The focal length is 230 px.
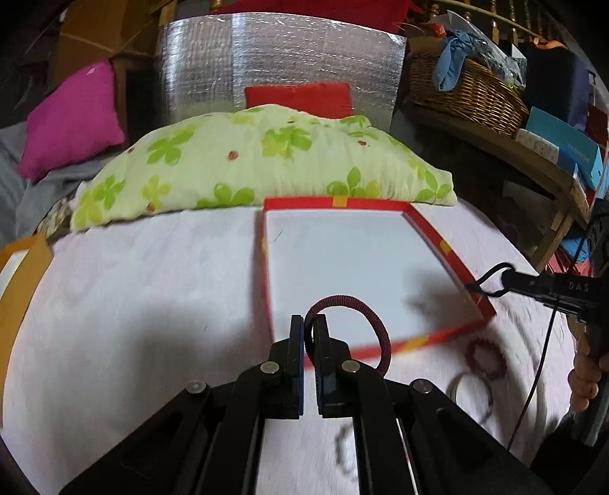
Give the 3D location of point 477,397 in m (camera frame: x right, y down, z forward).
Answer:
(0.179, 0.141, 0.160)

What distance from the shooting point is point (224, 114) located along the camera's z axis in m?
0.443

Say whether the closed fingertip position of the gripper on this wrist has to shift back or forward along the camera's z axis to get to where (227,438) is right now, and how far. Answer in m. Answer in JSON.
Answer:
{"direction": "back", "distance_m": 0.087}

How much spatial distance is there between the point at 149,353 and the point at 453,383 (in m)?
0.302

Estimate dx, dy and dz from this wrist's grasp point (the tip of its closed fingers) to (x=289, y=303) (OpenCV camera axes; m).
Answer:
(-0.015, 0.009, 0.108)

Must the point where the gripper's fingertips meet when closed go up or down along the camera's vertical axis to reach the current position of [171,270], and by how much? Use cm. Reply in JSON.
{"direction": "up", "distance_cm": 2.2}

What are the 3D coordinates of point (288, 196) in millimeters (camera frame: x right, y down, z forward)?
(-27, -112, 395)

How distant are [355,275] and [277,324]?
11.4 cm

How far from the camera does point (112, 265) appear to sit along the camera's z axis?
254 mm

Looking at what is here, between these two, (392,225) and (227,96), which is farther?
(227,96)

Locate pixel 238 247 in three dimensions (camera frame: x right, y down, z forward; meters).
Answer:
(-0.089, -0.019, 0.309)

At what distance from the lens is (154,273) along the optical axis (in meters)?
0.254

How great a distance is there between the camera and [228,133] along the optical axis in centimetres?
37.6

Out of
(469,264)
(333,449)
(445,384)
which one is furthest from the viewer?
(469,264)

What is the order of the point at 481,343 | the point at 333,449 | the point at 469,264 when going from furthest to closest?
the point at 469,264 > the point at 481,343 > the point at 333,449

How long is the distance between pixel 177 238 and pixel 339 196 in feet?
0.881

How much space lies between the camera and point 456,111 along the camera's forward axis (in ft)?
1.656

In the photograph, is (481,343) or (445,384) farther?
(481,343)

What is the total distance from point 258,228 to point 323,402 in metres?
0.305

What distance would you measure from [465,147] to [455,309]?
1012mm

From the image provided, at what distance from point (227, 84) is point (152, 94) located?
32.3cm

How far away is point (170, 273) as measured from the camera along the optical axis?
25.9 centimetres

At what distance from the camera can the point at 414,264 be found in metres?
0.303

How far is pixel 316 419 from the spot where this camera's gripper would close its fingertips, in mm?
95

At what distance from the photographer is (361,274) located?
10.96 inches

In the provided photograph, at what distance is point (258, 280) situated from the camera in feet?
0.878
